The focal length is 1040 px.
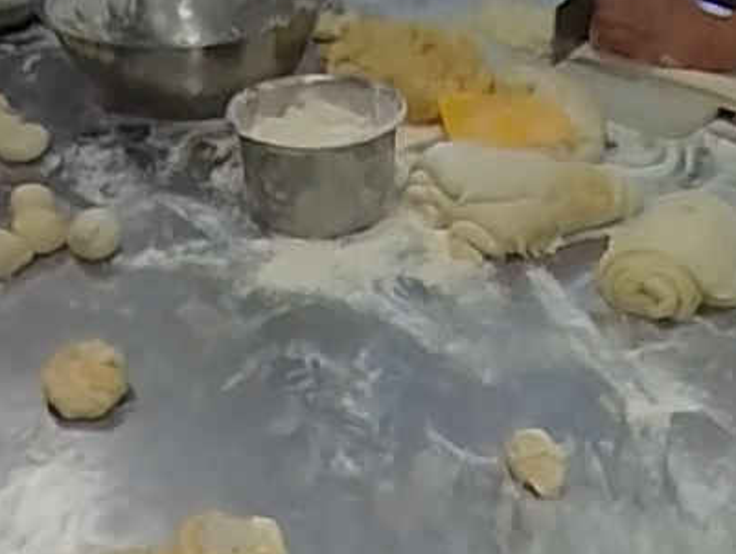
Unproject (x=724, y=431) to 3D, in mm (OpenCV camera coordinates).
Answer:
(235, 102, 689)

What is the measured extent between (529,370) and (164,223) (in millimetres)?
361

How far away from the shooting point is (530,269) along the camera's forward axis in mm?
853

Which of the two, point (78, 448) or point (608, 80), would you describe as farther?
point (608, 80)

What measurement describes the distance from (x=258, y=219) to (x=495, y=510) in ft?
1.229

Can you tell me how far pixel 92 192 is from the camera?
0.968 m

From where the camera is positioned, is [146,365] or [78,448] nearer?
[78,448]

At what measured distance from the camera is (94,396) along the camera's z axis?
0.705 metres

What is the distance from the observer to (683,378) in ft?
2.409

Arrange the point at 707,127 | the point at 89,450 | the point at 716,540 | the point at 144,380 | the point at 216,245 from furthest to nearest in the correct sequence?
the point at 707,127 → the point at 216,245 → the point at 144,380 → the point at 89,450 → the point at 716,540

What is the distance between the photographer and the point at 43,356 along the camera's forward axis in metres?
0.746

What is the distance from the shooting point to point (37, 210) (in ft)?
2.943

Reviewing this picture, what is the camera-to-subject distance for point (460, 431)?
69.1 cm

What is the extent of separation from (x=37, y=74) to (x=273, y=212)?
0.518 m

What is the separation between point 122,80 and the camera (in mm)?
1069

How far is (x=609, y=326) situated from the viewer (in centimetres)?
80.8

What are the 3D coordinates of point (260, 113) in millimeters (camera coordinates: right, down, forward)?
(-99, -150, 953)

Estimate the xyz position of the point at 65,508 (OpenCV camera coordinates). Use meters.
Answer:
(-0.188, 0.144, 0.636)

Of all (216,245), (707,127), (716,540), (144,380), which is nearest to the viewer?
(716,540)

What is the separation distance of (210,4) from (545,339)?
65.6cm

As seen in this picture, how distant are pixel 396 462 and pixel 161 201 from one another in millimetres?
398

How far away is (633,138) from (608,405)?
43.7 centimetres

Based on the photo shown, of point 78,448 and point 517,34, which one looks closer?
point 78,448
